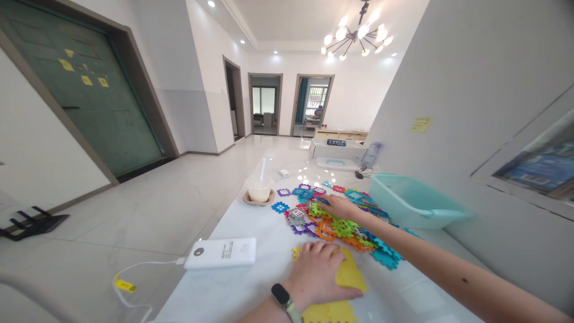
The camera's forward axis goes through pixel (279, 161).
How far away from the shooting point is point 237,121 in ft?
13.614

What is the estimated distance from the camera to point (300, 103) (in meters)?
6.496

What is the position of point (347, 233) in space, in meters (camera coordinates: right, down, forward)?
(0.191, 0.270, 0.391)

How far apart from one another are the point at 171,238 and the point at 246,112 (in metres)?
3.914

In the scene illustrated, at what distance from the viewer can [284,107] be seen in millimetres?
3910

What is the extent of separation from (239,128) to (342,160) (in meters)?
3.985

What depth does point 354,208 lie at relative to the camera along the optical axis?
1.271 feet

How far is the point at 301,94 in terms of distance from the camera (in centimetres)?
653.0

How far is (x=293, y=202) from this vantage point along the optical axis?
53.6cm

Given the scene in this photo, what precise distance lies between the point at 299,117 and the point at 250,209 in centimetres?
797.9

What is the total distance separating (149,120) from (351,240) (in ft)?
10.137

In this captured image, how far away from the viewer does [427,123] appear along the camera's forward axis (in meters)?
0.543

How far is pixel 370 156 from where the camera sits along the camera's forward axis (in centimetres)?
82.3

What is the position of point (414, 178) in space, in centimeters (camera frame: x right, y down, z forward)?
(52.3, 9.0, 53.6)

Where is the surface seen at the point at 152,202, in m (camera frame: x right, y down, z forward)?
(-1.571, 0.679, 1.708)

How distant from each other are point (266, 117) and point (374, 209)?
7062mm

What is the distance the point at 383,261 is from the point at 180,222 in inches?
82.05

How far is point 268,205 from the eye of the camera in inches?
20.30
